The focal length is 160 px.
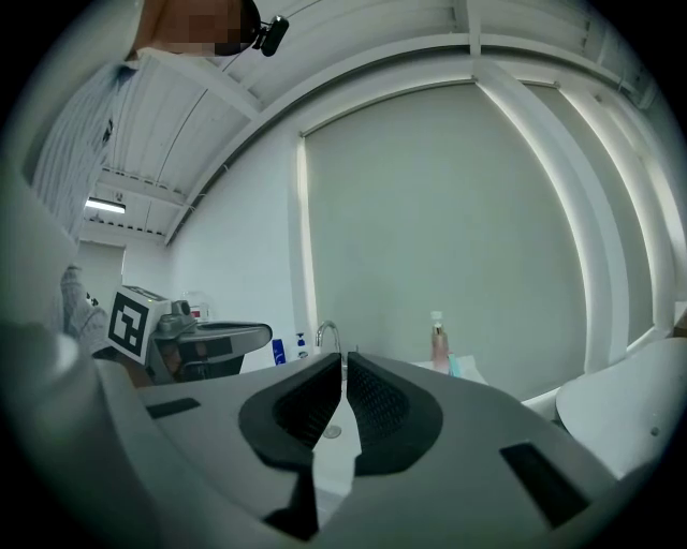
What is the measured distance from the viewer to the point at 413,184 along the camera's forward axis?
30.27 inches

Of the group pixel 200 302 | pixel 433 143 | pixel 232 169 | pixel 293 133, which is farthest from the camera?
pixel 232 169

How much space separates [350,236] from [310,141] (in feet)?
3.307

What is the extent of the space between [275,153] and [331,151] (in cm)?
45.5

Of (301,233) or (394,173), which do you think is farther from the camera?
(301,233)

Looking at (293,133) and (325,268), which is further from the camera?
(293,133)

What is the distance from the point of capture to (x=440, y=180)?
70.7 centimetres

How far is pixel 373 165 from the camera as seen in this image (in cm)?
88.0

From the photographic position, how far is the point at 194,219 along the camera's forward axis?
1893 millimetres

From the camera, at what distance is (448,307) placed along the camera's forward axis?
659 millimetres

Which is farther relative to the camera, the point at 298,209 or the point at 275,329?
the point at 298,209

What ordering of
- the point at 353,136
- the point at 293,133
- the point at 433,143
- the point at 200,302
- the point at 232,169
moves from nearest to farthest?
the point at 433,143 < the point at 353,136 < the point at 293,133 < the point at 200,302 < the point at 232,169

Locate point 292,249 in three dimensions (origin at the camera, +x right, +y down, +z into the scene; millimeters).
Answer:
(-284, -140, 892)

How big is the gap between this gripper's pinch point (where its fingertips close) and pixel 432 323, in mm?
735

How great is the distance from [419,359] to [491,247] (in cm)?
63.3

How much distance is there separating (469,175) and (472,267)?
19.38 inches

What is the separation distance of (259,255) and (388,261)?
799mm

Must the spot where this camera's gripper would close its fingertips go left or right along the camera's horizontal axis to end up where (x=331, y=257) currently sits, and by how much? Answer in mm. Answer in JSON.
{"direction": "left", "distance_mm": 60}

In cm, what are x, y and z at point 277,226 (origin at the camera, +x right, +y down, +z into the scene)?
(-39.8, -28.9, 93.3)

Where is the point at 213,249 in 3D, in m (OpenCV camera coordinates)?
(-1.308, -0.249, 1.376)

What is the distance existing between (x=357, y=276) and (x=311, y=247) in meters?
0.369

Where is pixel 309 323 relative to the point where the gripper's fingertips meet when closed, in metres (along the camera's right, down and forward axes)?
(-0.182, 0.233, 0.797)

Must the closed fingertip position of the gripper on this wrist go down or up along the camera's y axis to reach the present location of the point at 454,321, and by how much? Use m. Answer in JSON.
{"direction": "down", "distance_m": 0.163}

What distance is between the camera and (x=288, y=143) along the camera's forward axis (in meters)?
1.011

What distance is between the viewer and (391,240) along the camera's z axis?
0.802 metres

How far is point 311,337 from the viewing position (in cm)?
89.4

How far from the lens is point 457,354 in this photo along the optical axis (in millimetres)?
612
